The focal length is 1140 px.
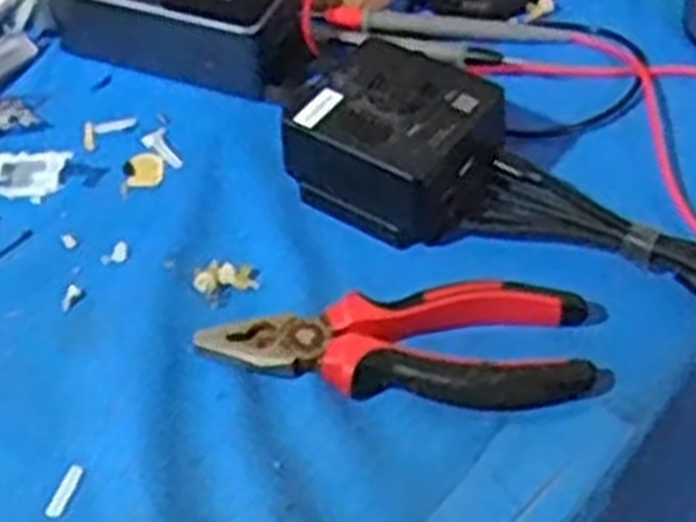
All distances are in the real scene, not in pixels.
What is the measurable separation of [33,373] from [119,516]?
0.268 feet

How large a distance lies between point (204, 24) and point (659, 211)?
236mm

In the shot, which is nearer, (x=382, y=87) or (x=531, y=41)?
(x=382, y=87)

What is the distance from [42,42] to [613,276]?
1.119 ft

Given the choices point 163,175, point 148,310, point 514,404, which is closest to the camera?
point 514,404

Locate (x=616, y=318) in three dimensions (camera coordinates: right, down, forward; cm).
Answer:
(11.3, 2.4, 48.5)

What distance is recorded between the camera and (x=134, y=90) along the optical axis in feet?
1.978

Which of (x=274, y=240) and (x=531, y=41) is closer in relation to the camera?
(x=274, y=240)

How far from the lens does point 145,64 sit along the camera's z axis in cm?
61.5

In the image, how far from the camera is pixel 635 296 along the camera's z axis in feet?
1.603

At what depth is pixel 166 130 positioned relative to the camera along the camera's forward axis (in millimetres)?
575

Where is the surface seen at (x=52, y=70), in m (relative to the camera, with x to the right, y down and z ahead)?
(-0.161, -0.104, 0.613)

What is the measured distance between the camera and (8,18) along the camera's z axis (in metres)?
0.623

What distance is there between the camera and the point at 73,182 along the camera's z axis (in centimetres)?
55.6

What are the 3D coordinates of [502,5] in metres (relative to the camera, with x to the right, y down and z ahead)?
(0.085, -0.140, 0.626)

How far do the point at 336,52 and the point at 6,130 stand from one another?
176mm

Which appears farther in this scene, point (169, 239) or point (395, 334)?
point (169, 239)

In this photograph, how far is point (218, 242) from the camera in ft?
1.700

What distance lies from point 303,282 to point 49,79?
0.207 metres

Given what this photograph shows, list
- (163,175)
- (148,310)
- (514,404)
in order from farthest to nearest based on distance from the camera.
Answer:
1. (163,175)
2. (148,310)
3. (514,404)

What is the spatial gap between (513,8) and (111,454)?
0.338 metres

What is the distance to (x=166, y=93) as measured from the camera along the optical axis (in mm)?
600

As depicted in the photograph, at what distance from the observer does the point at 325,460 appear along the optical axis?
0.438 m
